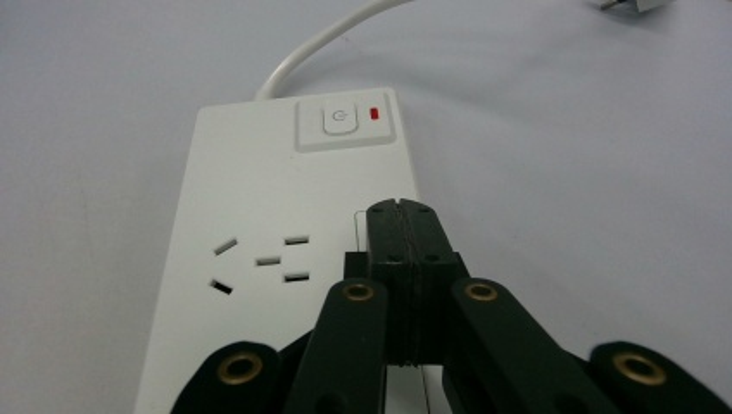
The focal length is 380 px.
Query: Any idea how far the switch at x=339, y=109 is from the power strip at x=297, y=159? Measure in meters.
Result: Approximately 0.028m
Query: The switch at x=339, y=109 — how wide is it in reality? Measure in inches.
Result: Approximately 0.5in
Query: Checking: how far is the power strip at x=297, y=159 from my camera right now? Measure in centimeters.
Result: Approximately 13.9cm
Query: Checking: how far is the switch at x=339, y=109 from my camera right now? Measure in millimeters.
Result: Approximately 149mm
